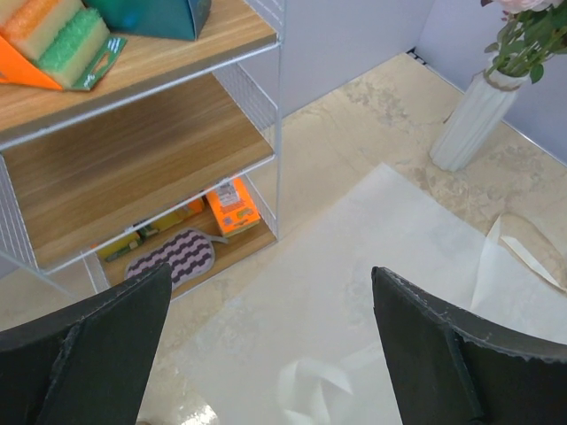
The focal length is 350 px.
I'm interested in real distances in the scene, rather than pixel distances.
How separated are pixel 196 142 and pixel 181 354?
341 mm

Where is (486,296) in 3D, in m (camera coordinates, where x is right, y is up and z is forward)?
(0.356, -0.146, 0.616)

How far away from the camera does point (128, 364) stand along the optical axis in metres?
0.11

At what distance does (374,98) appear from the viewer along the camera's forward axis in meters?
0.85

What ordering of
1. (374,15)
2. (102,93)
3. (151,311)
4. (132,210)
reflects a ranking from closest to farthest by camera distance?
(151,311) < (102,93) < (132,210) < (374,15)

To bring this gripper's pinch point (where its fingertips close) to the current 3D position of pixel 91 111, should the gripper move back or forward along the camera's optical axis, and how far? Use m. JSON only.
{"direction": "forward", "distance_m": 0.105}

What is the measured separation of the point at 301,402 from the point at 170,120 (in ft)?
1.48

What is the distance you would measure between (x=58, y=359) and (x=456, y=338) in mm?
88

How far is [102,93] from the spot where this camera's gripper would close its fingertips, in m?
0.20

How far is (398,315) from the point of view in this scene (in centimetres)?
11.4

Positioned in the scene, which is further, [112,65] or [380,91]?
[380,91]

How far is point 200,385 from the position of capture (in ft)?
1.74

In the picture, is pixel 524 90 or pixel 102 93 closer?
pixel 102 93

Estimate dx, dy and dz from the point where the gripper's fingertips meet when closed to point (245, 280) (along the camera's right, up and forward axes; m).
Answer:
(-0.069, -0.091, 0.467)

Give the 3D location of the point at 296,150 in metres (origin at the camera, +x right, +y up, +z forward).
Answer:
(0.016, 0.144, 0.763)

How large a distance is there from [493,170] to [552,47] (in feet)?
0.93

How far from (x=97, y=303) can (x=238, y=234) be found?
54.6 centimetres

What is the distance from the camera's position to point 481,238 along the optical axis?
0.67 meters

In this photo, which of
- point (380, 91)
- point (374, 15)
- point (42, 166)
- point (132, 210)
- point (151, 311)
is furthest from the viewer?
point (380, 91)

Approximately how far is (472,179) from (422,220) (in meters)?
0.17

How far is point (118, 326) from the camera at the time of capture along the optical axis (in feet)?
0.33

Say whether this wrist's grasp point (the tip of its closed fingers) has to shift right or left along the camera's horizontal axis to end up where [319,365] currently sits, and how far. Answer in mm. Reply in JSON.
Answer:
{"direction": "right", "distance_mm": 56}

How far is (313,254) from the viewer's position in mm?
644

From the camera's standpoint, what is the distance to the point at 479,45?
2.737 feet

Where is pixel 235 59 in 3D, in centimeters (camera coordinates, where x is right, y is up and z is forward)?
(-4.6, 13.2, 29.2)

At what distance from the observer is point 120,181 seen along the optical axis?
1.337ft
